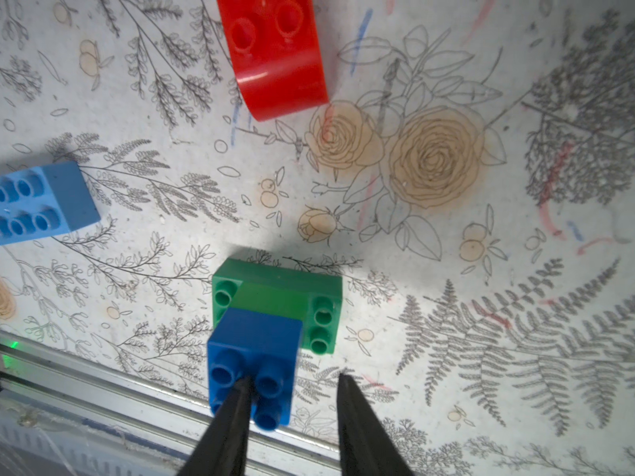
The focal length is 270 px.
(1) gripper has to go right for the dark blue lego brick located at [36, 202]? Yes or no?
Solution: No.
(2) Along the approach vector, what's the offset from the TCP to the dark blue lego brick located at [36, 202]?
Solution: Around 2.4 inches.
